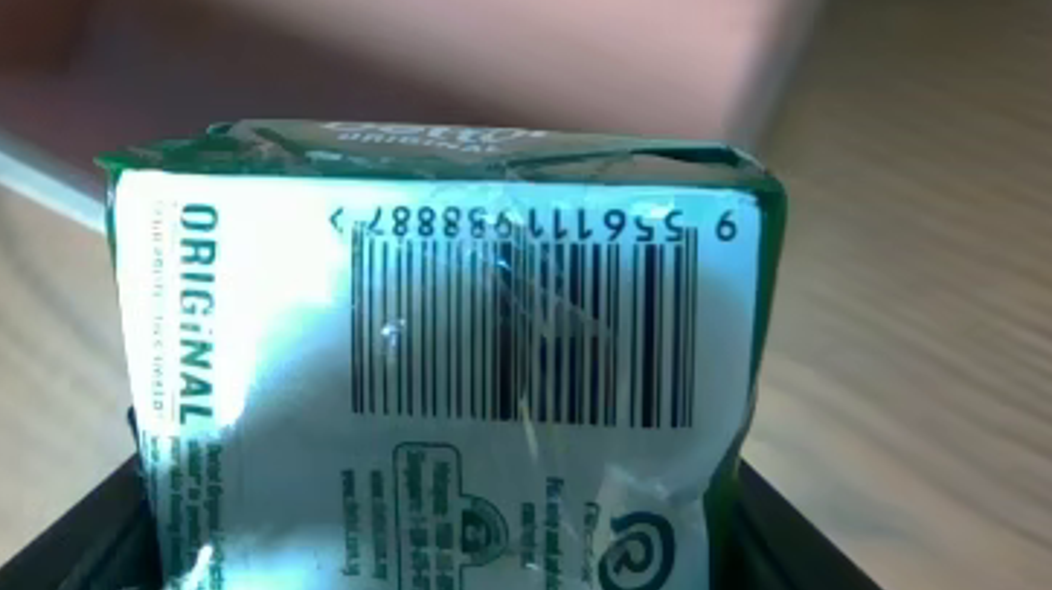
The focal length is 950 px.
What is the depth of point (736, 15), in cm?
23.2
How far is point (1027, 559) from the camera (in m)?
0.23
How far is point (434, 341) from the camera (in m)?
0.07
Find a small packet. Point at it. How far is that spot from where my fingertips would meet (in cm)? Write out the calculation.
Where the fingertips would meet: pixel (431, 528), depth ≈ 9.5 cm
Small packet: pixel (446, 312), depth ≈ 7.1 cm
Ahead = object depth - fingertip depth = 7.1 - 9.5 = -2.4 cm
Right of the fingertips ≈ 0.1 cm
Down from the fingertips ≈ -2.5 cm
Straight-line distance = sqrt(ahead^2 + right^2 + down^2) = sqrt((-2.4)^2 + 0.1^2 + (-2.5)^2) = 3.5 cm
